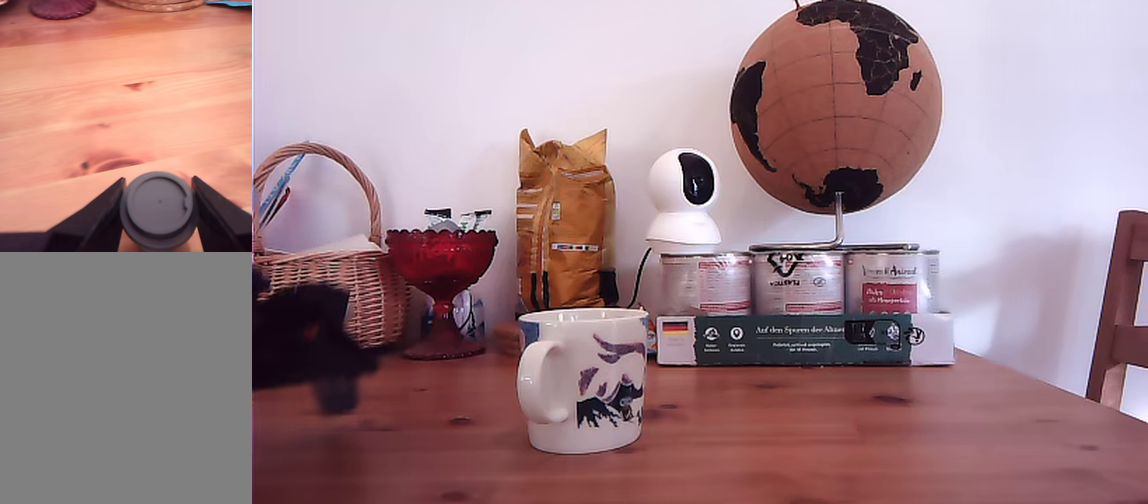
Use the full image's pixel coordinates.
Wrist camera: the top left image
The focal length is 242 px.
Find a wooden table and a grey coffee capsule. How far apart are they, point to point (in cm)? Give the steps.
Wooden table: pixel (152, 91), depth ≈ 25.0 cm
Grey coffee capsule: pixel (159, 207), depth ≈ 9.8 cm
Difference in the image plane ≈ 7.0 cm
Depth difference = 25.0 - 9.8 = 15.2 cm
Straight-line distance = √(difference in the image plane² + depth difference²) = √(7.0² + 15.2²) = 16.7 cm
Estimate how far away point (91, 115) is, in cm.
22.1
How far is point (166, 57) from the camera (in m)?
0.30
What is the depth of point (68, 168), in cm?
17.8
